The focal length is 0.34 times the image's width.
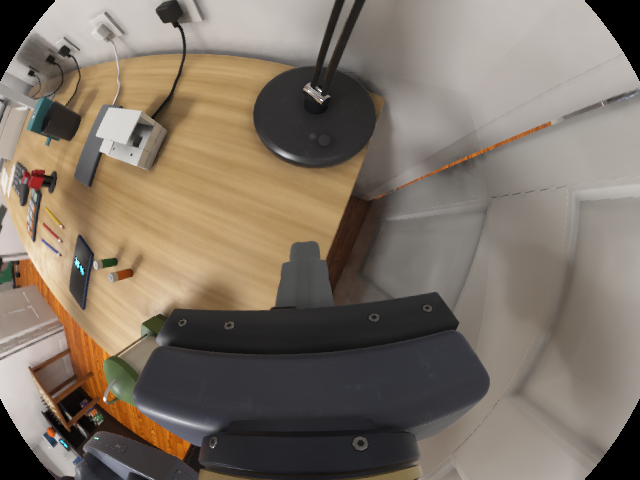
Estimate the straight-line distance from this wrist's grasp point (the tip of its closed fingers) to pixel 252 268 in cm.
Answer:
13.2

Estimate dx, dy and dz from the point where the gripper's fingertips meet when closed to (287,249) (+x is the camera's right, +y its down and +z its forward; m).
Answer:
(-0.030, 0.002, 0.106)

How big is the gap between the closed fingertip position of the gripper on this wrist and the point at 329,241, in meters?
0.112

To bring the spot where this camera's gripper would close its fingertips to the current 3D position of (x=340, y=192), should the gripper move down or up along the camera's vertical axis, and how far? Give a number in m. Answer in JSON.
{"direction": "up", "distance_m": 0.071}

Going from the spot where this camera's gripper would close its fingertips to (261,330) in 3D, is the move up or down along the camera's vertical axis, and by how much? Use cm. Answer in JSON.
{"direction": "down", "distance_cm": 2.0}

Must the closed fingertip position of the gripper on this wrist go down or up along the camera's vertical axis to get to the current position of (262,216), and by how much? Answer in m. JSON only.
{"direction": "up", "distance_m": 0.040}

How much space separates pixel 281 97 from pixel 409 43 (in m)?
0.180

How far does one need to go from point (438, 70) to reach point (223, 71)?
32.0 centimetres

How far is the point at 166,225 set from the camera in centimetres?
25.6

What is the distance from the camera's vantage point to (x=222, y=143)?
257 mm

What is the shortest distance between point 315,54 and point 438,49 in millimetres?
175

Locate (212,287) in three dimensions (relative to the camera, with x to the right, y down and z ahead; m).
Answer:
(-0.147, 0.065, 0.264)

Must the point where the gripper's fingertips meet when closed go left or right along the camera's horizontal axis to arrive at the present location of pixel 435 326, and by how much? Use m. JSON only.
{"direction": "right", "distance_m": 0.049}

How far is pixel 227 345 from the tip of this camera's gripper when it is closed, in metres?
0.109

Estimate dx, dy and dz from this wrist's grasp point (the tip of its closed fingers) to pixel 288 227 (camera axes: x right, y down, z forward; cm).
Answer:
(-2.9, -2.6, 10.5)

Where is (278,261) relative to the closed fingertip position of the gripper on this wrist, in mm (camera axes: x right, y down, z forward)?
(-42, 17, 106)

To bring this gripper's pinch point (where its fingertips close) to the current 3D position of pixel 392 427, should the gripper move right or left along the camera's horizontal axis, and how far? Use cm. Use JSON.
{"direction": "right", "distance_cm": 2.8}

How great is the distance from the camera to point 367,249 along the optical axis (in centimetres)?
79.7

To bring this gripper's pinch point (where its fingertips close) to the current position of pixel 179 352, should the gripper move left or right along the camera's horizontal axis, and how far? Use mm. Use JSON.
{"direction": "left", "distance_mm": 35}

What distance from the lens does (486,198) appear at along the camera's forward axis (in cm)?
27.0
